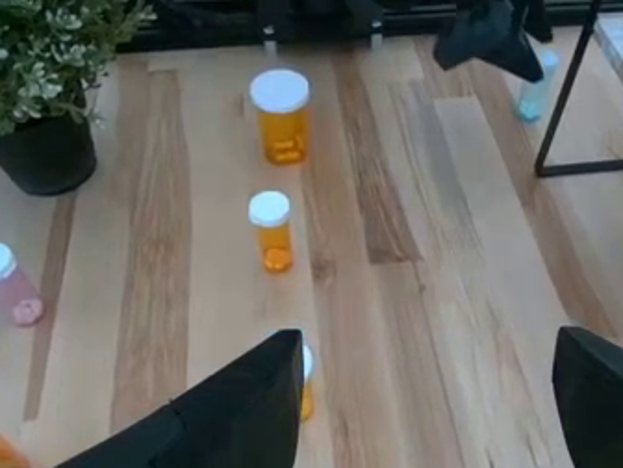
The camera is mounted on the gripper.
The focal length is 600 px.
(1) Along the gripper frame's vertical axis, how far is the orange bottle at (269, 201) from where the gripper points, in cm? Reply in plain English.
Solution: In the gripper's own frame, the vertical correction needed to align with the orange bottle at (269, 201) is 5.3 centimeters down.
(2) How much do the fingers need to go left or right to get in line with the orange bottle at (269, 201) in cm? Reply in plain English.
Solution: Centering the tool tip on the orange bottle at (269, 201) calls for a sideways translation of 8.3 centimeters to the left.
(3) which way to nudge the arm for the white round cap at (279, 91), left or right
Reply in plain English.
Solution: The side of the gripper that the white round cap at (279, 91) is on is the left.
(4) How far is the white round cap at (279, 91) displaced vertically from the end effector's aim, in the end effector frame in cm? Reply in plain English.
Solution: To line the gripper up with the white round cap at (279, 91) in its own frame, it must move 0.9 centimeters up.
